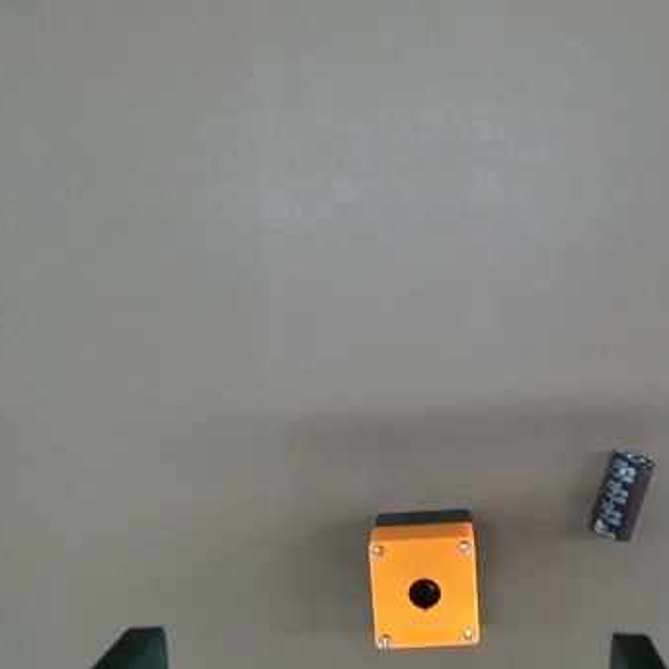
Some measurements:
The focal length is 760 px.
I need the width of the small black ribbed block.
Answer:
~3.3 cm
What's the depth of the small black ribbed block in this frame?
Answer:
~54.0 cm
